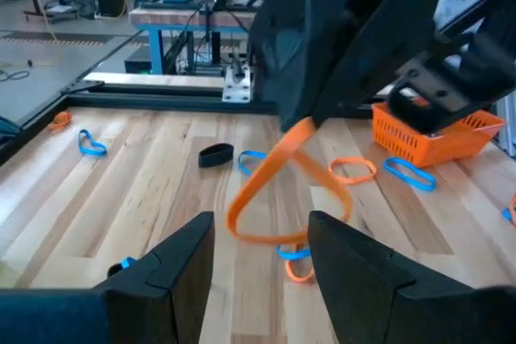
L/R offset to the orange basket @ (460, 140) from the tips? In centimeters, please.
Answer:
29.1 to the right
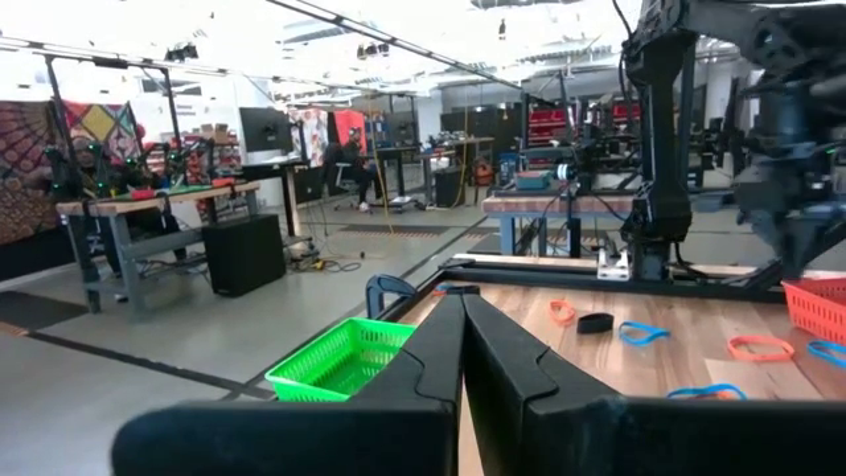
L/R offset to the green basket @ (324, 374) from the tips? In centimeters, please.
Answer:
12.8 to the left
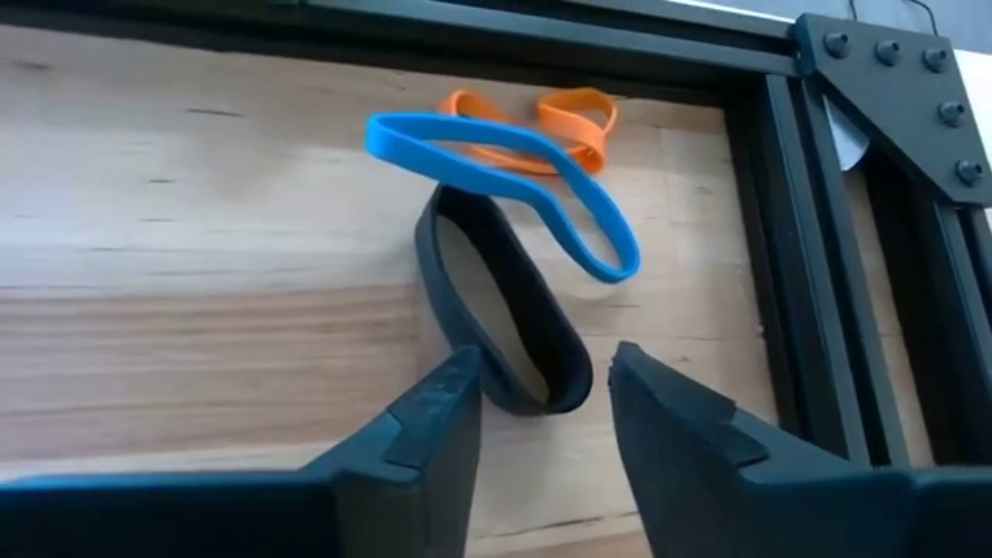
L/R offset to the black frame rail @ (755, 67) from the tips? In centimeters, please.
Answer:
6.5 to the right
